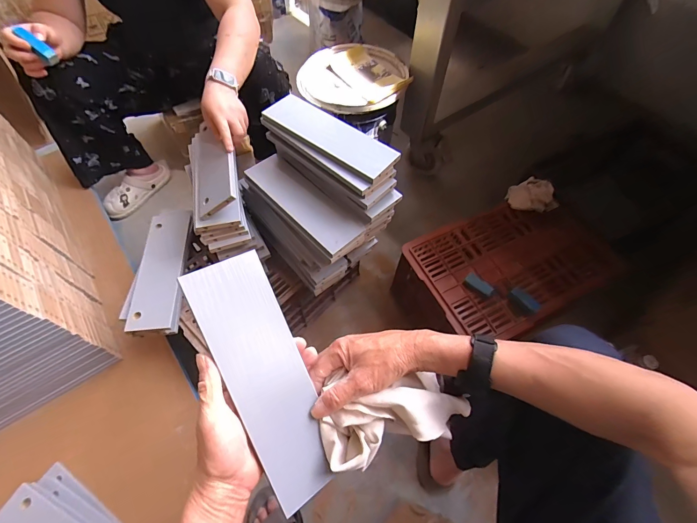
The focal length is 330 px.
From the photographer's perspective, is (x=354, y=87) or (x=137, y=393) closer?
(x=137, y=393)

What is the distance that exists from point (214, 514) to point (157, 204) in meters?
1.07

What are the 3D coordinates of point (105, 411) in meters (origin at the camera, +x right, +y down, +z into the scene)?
(-0.503, 0.311, 0.694)

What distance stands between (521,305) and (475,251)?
0.529 feet

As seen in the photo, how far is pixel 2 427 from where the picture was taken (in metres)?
0.66

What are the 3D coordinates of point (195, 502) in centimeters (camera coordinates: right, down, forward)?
(-13.8, 21.8, 30.2)

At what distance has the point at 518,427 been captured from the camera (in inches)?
18.42

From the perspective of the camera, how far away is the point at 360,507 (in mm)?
717

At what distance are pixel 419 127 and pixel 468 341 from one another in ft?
2.70

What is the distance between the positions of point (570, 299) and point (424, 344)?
57.7 centimetres

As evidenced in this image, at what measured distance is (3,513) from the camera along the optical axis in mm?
523

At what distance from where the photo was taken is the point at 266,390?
1.162ft

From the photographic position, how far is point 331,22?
129.8cm

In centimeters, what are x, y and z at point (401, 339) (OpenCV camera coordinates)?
(5.9, 8.8, 37.6)

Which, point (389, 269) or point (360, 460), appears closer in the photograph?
point (360, 460)

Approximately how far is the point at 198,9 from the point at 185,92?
22.1 cm

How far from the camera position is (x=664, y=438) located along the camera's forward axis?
27.8 centimetres

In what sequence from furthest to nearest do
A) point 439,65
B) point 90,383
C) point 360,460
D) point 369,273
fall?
point 369,273, point 439,65, point 90,383, point 360,460

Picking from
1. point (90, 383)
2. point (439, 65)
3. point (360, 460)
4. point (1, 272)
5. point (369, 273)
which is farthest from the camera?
point (369, 273)

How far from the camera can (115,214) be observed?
1.07m

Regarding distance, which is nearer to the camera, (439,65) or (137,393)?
(137,393)

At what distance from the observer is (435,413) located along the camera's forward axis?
0.38 meters

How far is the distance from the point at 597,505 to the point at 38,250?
985 millimetres
